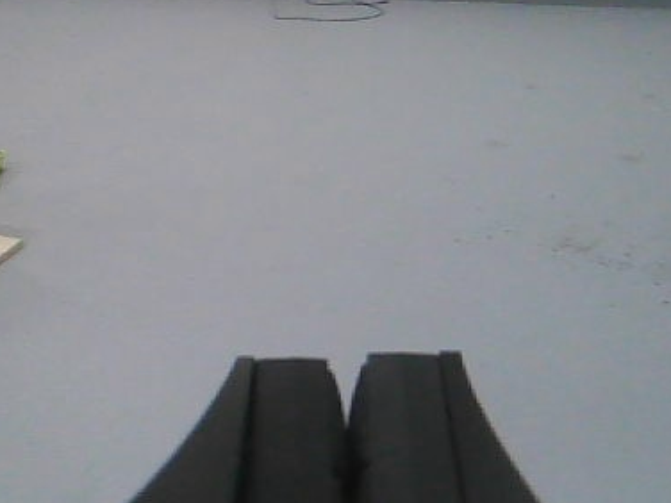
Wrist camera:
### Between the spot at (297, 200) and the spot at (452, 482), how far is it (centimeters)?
About 203.2 cm.

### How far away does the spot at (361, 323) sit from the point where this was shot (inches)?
About 66.5 in.

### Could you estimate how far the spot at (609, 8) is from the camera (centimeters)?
About 338.8 cm.

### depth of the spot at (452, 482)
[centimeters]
About 12.0 cm.

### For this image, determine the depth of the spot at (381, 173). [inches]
About 88.5 in.

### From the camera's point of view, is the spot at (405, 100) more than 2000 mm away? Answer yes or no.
Yes.

